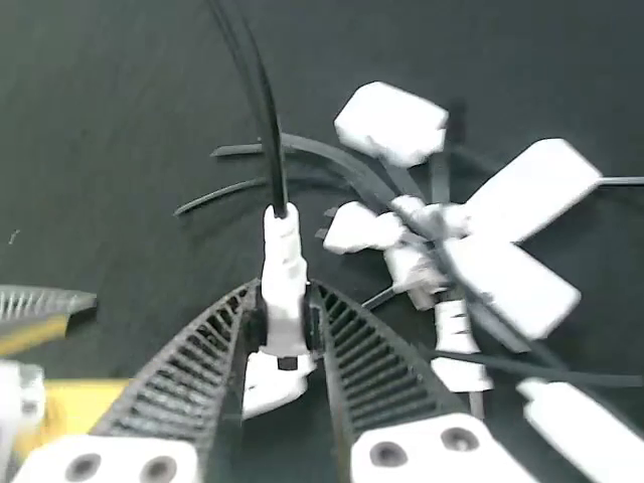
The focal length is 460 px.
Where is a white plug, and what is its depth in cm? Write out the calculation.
Pixel: (285, 266)
Edges: (262, 280), (306, 280)
Size in pixels = 306 - 262 = 44 px
True size ≈ 1.3 cm
Depth = focal length * true size / size in pixels = 460 * 1.3 / 44 = 13.6 cm
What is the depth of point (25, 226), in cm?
31.2
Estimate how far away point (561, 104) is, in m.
0.251
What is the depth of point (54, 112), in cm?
35.3
